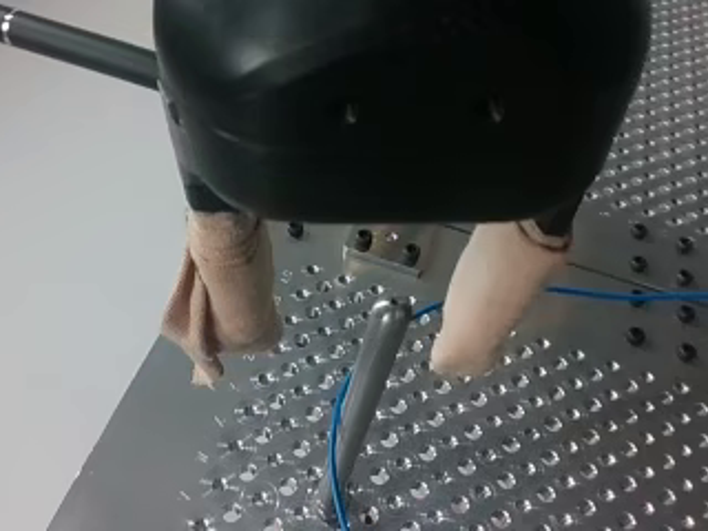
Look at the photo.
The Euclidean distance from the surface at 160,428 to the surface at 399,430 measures 11.9 cm.
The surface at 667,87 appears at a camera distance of 58.2 cm.
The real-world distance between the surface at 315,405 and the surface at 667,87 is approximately 43.0 cm.
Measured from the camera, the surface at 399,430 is 34.2 cm away.
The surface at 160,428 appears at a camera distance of 32.2 cm.
